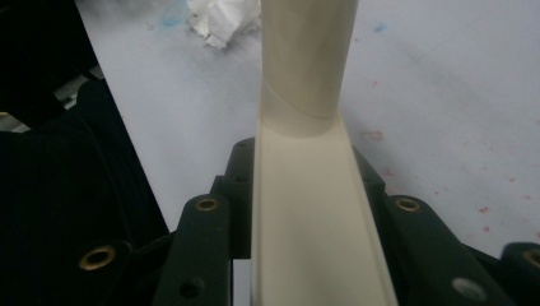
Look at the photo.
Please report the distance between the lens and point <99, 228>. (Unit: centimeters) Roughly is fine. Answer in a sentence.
The camera sees point <99, 228> at a depth of 23 centimeters.

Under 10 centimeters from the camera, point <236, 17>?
nope

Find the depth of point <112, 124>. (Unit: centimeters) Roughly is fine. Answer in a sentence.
The z-distance from the camera to point <112, 124> is 32 centimeters.

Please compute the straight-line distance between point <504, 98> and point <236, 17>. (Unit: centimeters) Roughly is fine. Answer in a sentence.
The straight-line distance between point <504, 98> and point <236, 17> is 22 centimeters.

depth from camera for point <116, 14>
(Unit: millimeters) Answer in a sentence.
In this image, the depth of point <116, 14> is roughly 328 millimeters.

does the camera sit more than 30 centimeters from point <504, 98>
nope

